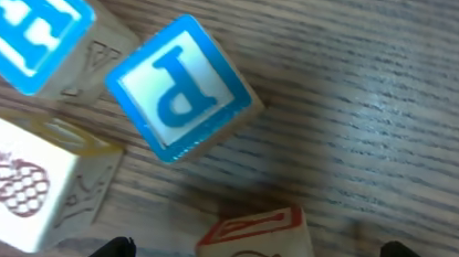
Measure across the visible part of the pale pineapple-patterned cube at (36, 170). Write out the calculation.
Physical size ≈ 4.0 cm
Opposite edges: (4, 242), (60, 120)
Size in pixels = √((60 − 4)² + (242 − 120)²) = 134 px
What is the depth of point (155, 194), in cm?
12.4
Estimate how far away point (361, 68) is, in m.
0.120
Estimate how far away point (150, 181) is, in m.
0.125
